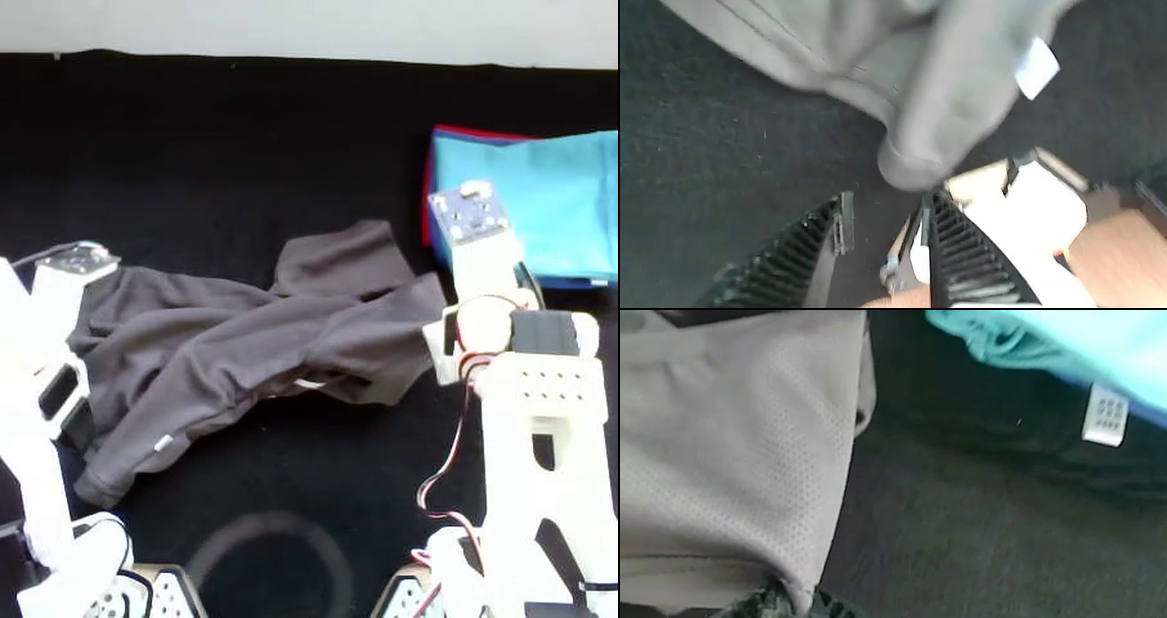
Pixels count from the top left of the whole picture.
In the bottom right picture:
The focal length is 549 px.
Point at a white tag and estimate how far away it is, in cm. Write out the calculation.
Location: (1105, 413)
Opposite edges: (1085, 411), (1126, 420)
Size in the image = sqrt((1126 - 1085)**2 + (420 - 411)**2) = 42 px
Actual size ~ 1.4 cm
Depth = focal length * actual size / size in the image = 549 * 1.4 / 42 = 18.3 cm
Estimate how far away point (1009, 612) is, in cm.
21.6
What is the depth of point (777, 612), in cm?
12.5
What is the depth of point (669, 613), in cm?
20.0
